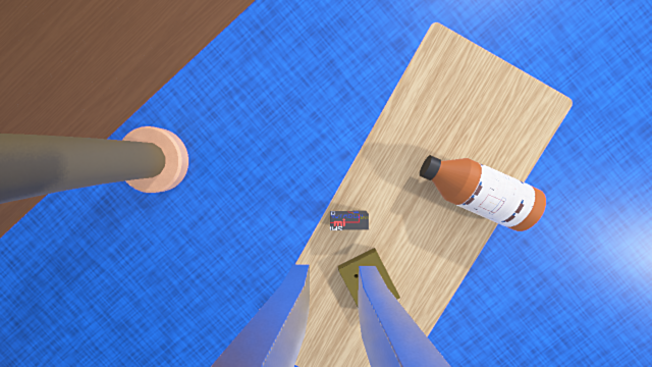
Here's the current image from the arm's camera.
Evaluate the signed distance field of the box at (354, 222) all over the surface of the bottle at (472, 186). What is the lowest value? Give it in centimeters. 8.2 cm
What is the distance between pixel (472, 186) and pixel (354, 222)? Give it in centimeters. 14.9 cm
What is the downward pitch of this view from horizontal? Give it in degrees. 85°
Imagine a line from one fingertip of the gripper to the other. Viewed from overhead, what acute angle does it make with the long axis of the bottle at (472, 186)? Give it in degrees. 23°
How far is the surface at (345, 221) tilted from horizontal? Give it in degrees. 0°
